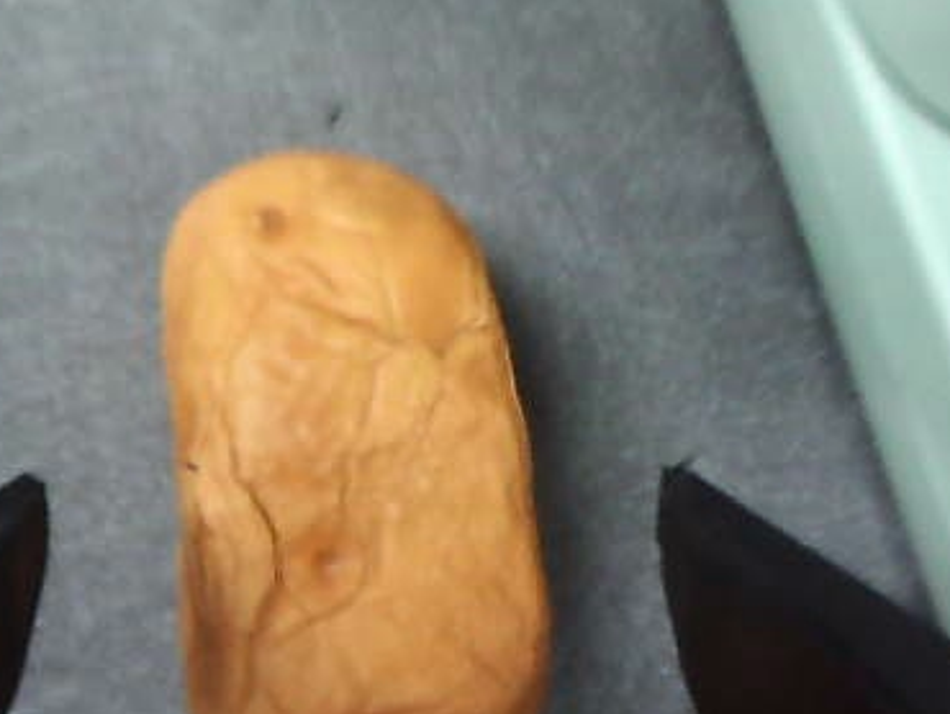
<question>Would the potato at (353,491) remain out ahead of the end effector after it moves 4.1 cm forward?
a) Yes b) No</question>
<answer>b</answer>
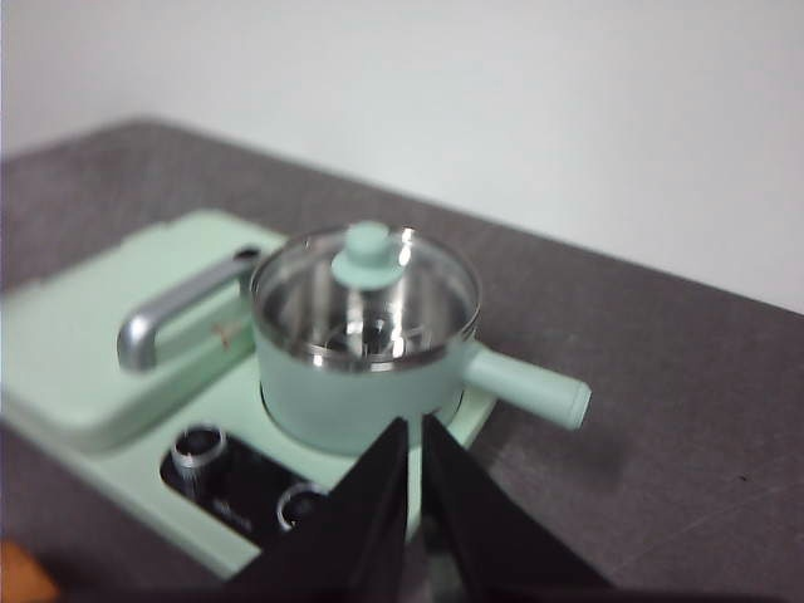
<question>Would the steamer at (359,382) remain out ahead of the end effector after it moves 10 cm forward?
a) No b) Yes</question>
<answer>b</answer>
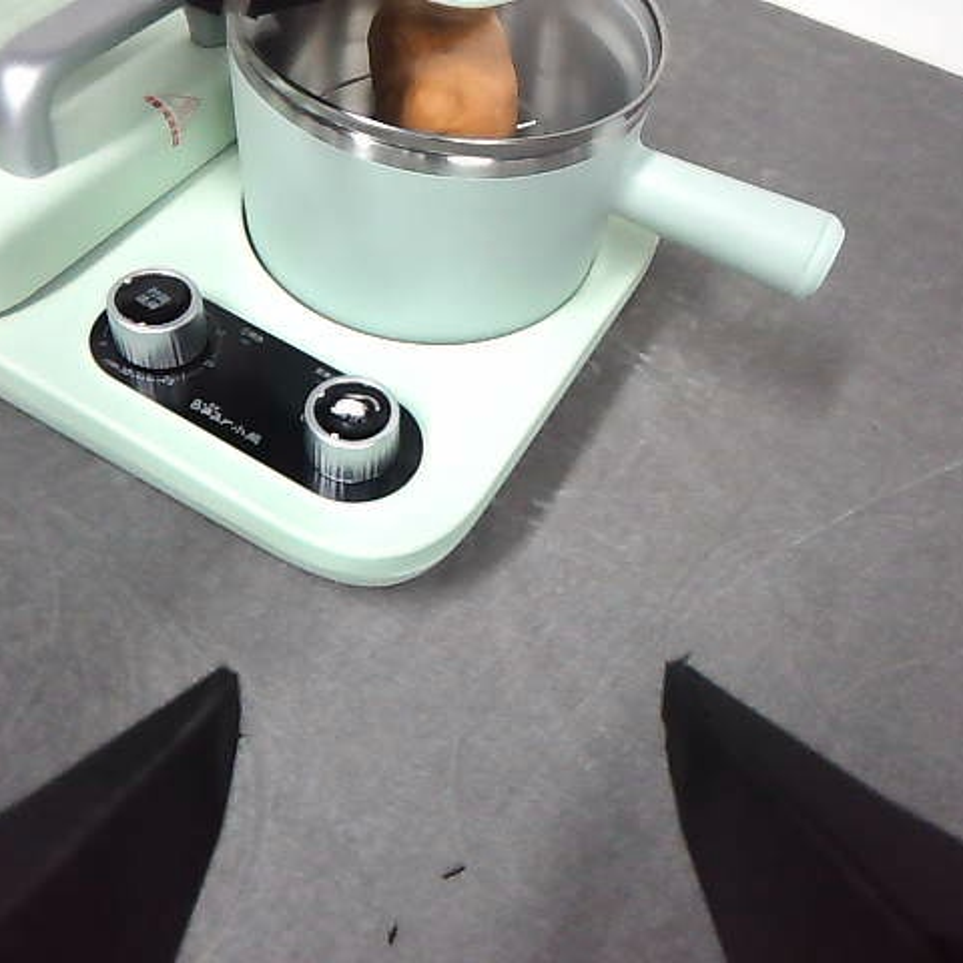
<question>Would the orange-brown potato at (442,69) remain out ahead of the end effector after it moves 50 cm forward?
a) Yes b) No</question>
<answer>b</answer>
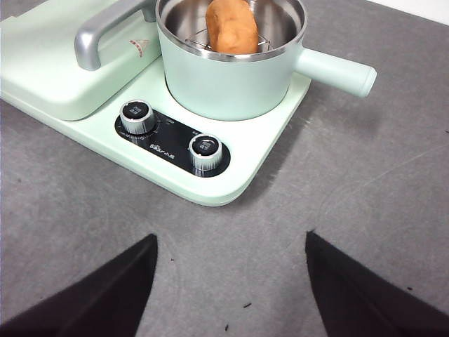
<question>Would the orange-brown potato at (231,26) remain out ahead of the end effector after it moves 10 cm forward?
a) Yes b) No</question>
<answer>a</answer>
